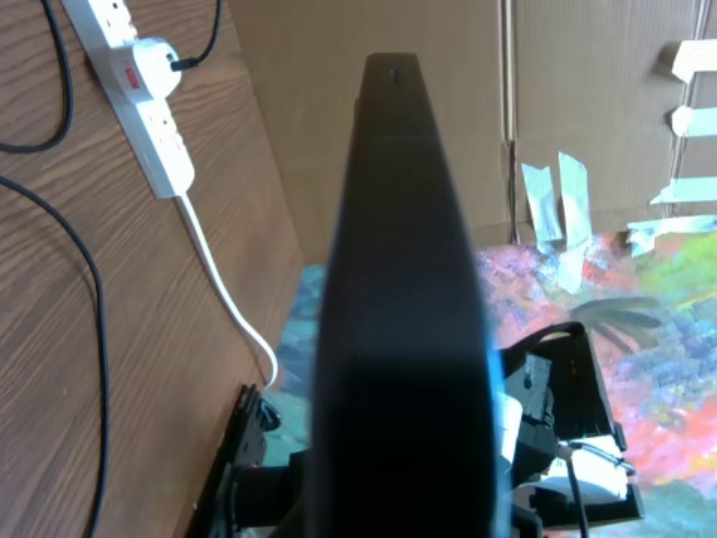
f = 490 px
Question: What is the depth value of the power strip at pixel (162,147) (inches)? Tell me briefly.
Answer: The depth of the power strip at pixel (162,147) is 20.0 inches.

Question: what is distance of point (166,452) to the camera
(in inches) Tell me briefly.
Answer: Relative to the camera, point (166,452) sits at a depth of 19.6 inches.

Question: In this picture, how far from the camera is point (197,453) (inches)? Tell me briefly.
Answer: The distance from the camera to point (197,453) is 21.7 inches.

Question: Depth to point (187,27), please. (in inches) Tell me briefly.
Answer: Seen from the camera, point (187,27) lies at a depth of 25.6 inches.

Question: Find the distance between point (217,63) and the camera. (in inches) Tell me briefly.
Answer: Point (217,63) appears at a camera distance of 28.6 inches.

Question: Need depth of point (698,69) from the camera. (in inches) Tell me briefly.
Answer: The z-distance from the camera to point (698,69) is 30.4 inches.

